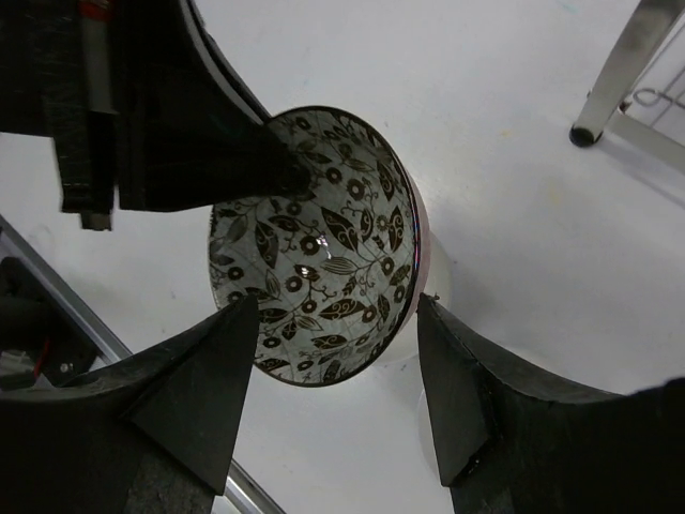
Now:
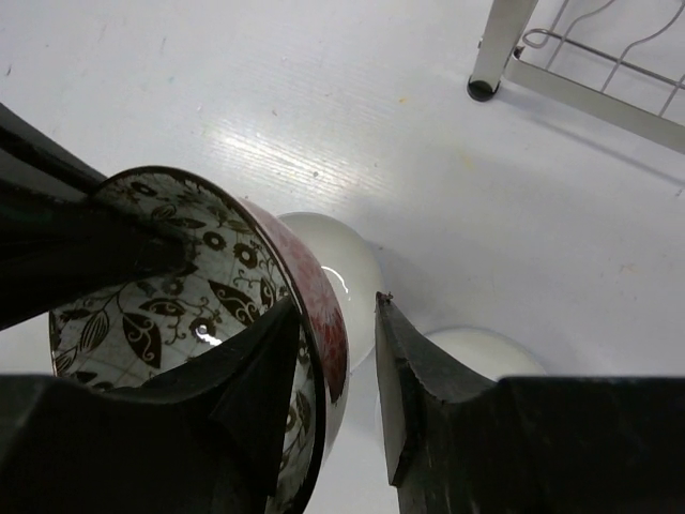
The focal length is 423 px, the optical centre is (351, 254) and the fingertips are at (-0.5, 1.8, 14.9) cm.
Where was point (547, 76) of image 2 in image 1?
[651, 134]
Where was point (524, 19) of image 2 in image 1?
[633, 78]
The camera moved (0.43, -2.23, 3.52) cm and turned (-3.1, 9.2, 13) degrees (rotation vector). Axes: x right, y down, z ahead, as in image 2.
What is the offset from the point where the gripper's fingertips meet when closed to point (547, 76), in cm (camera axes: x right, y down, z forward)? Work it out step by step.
In image 1: (651, 134)
Lens distortion: small, but the point shifts too little to triangulate reliably
Estimated depth ~ 25.9 cm
Right of the camera ~ 12.2 cm
Down from the camera ~ -11.0 cm
From the fingertips = (right, down, depth) - fingertips = (12.2, -11.0, 25.9) - (-0.5, 1.8, 14.9) = (12.7, -12.8, 11.0) cm
Between the fingers? no
